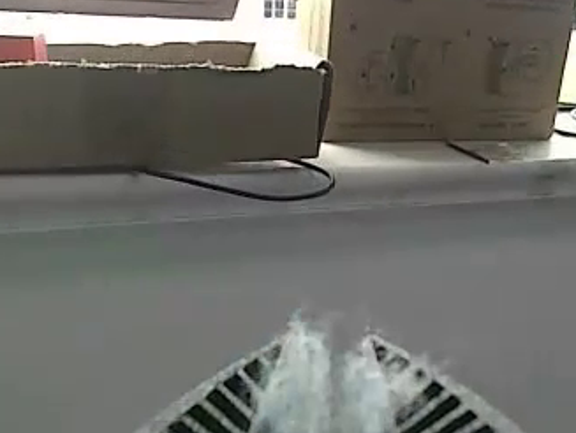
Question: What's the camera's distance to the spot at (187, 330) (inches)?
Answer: 18.6

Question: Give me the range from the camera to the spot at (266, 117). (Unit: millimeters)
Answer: 433

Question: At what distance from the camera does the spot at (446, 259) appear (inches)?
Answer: 21.0

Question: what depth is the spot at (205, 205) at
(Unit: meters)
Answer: 0.432

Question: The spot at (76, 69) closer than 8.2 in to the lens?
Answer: No

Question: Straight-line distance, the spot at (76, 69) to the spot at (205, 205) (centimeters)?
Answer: 9.5

